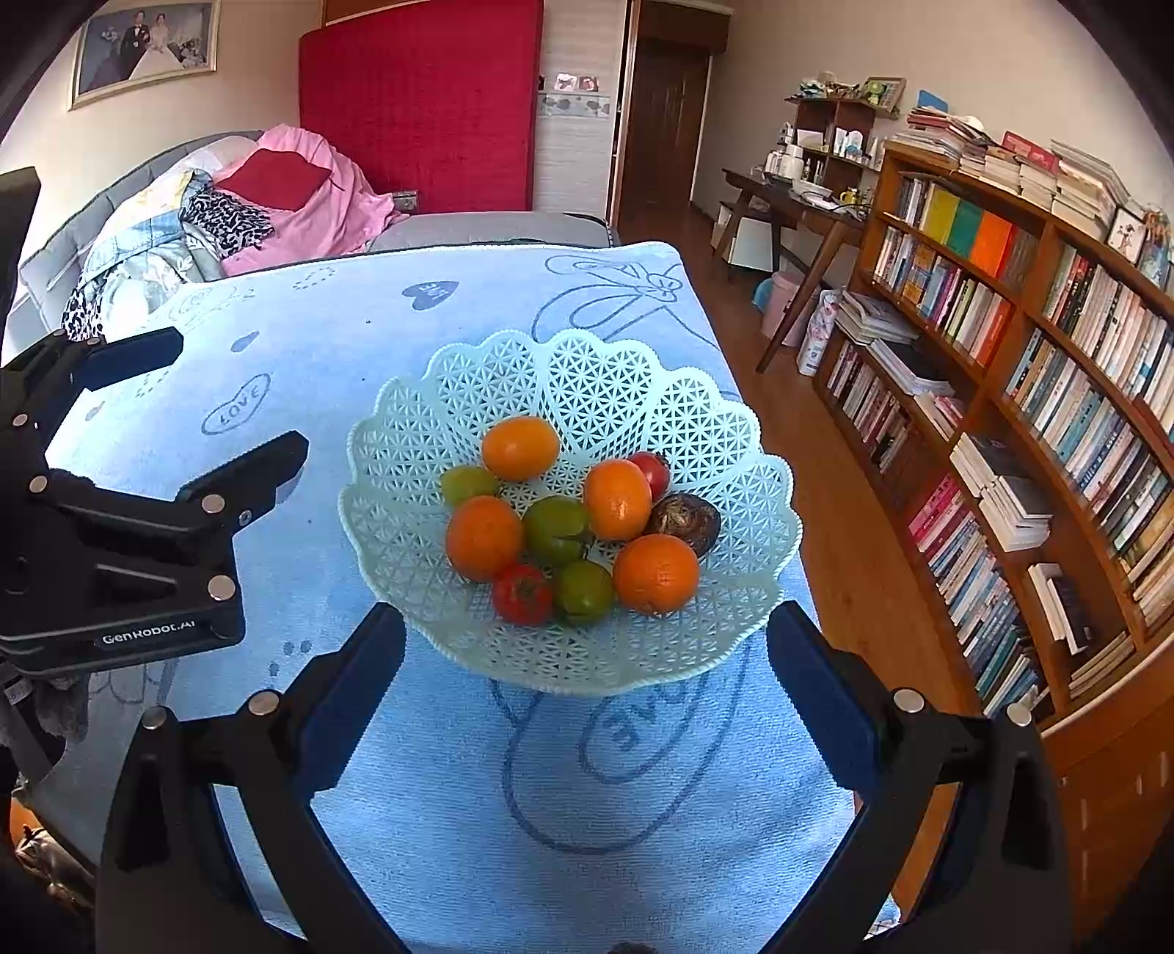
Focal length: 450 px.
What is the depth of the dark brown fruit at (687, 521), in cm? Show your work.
Physical span ≈ 3.6 cm
Endpoints: (653, 506), (718, 535)
Apparent span = sqrt((718 - 653)^2 + (535 - 506)^2) = 71 px
Depth = focal length * physical span / apparent span = 450 * 3.6 / 71 = 22.8 cm
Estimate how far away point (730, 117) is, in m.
3.09
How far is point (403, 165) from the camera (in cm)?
233.3
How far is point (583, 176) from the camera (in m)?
2.78
